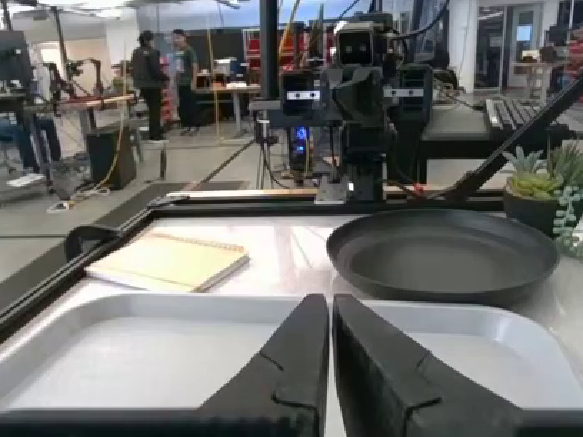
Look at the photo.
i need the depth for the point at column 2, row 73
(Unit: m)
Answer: About 3.808 meters.
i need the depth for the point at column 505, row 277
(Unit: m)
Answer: About 0.514 meters.
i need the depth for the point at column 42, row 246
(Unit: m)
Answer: About 2.615 meters.
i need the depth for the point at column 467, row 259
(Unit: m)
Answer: About 0.563 meters.
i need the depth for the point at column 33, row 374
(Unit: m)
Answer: About 0.372 meters.
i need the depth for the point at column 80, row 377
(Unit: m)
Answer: About 0.375 meters.
